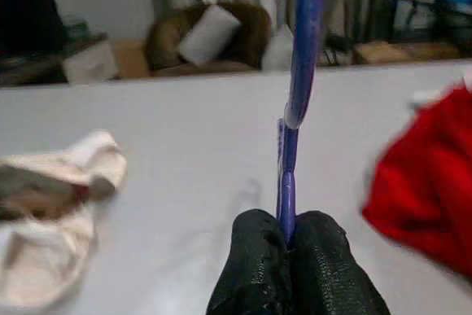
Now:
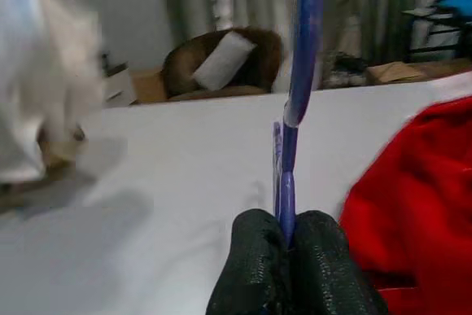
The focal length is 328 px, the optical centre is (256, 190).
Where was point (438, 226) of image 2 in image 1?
[471, 183]
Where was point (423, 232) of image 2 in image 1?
[458, 188]
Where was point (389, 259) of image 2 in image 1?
[423, 212]
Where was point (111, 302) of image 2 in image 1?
[188, 254]
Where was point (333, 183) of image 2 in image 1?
[355, 155]
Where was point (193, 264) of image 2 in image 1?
hidden
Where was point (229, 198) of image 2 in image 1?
[266, 167]
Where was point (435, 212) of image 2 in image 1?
[467, 173]
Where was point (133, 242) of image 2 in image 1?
[190, 206]
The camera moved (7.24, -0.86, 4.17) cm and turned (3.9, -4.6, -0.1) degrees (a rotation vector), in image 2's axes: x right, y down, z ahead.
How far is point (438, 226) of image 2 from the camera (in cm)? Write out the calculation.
Same point in image 1: (471, 183)
Lens distortion: small
Without the rotation = (471, 183) rotated by (-3.9, 4.6, 0.1) degrees = (511, 206)
Disparity in x = 511 - 438 = 73 px
Pixels from centre = 511 - 256 = 255 px
Depth = (focal length × move right - pixels from centre × move ahead) / disparity = (328 × 7.24 - 255 × 4.17) / 73 = (2374.72 - 1063.35) / 73 = 1311.37 / 73 = 18.0 cm
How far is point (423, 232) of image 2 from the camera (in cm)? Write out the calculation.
Same point in image 1: (458, 188)
Lens distortion: small
Without the rotation = (458, 188) rotated by (-3.9, 4.6, 0.1) degrees = (497, 211)
Disparity in x = 497 - 423 = 74 px
Pixels from centre = 497 - 256 = 241 px
Depth = (focal length × move right - pixels from centre × move ahead) / disparity = (328 × 7.24 - 241 × 4.17) / 74 = (2374.72 - 1004.97) / 74 = 1369.75 / 74 = 18.5 cm
